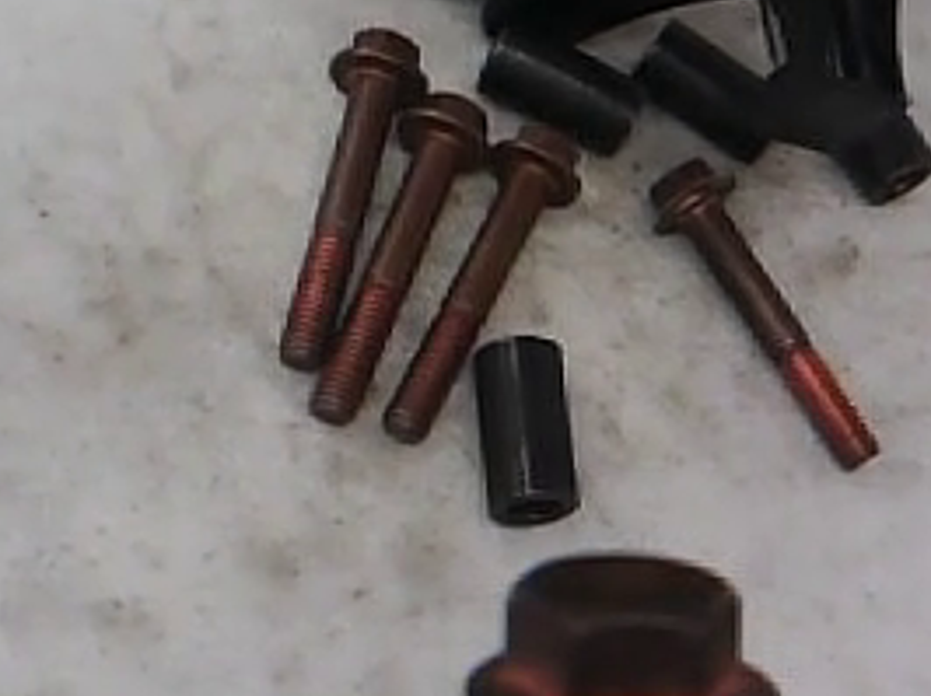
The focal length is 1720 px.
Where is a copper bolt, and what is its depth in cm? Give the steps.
Location: (694, 194)
Opposite edges: (676, 168), (837, 462)
Size in the image = sqrt((837 - 676)^2 + (462 - 168)^2) = 335 px
Real size: about 7.1 cm
Distance from the camera = focal length * real size / size in the image = 1720 * 7.1 / 335 = 36.5 cm
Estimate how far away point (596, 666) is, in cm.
10.5
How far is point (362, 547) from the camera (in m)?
0.322
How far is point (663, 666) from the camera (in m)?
0.105
